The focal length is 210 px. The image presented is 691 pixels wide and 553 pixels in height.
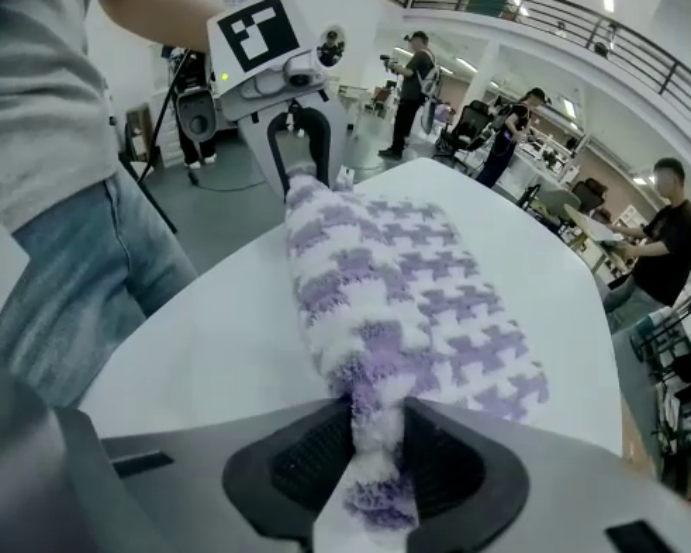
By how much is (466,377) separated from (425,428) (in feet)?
0.616

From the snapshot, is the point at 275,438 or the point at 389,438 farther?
the point at 389,438

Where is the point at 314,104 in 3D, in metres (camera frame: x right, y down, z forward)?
(-0.036, -0.182, 0.200)

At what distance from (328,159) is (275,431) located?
235mm

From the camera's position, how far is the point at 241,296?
0.250m

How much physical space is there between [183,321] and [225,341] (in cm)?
6.2

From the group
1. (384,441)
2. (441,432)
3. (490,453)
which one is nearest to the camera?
(490,453)

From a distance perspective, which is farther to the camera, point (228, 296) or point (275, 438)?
point (228, 296)

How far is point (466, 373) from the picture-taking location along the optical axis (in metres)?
0.225

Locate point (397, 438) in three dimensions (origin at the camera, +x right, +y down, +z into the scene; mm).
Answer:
(27, 88, 96)

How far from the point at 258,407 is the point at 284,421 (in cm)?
13.1

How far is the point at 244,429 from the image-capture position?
2.72 inches

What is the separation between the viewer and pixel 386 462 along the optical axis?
94mm

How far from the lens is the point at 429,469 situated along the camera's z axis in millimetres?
72

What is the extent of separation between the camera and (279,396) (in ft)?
0.617

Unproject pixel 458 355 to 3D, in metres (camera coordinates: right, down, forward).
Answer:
(0.143, 0.100, 0.240)

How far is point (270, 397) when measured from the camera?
18.6 cm

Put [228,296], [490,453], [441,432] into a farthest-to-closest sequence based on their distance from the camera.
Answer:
[228,296], [441,432], [490,453]

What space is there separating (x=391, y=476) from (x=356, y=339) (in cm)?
8.5

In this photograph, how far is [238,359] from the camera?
0.669 ft

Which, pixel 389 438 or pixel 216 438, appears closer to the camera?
pixel 216 438

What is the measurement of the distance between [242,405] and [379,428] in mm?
147

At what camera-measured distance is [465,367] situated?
0.229 meters
